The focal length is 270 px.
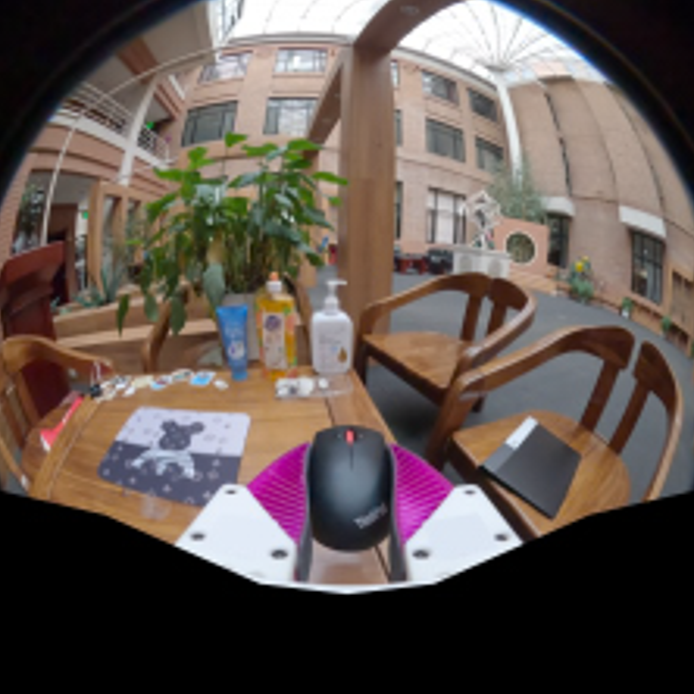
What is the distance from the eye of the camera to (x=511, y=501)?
41.9 cm

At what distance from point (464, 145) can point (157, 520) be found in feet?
29.171

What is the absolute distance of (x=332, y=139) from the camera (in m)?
5.028

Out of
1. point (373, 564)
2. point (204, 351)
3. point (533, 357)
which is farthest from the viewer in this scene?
point (204, 351)

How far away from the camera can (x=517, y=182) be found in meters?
5.693

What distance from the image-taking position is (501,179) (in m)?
5.782

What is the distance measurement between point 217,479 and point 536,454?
0.690 metres

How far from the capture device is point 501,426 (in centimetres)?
66.4

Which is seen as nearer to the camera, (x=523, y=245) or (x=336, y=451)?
(x=336, y=451)

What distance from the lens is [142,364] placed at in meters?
0.759

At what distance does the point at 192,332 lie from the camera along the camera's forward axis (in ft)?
4.748

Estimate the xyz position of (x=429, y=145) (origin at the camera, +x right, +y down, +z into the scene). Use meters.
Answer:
(2.234, -5.441, 5.609)

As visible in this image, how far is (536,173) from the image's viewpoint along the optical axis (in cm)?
522.3

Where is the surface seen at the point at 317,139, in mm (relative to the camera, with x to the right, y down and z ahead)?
(-444, -3100, 3180)

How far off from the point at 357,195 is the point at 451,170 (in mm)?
6653

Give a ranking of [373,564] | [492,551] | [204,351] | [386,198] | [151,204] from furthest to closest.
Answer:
[386,198] → [204,351] → [151,204] → [373,564] → [492,551]

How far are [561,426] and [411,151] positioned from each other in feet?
24.185

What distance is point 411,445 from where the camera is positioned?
1.206 meters

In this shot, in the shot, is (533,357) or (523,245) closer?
(533,357)

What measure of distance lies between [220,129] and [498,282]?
7.569 meters

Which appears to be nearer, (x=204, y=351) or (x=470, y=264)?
(x=204, y=351)

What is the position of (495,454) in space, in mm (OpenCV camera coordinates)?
(350, 254, 539)

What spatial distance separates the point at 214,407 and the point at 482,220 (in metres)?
6.308
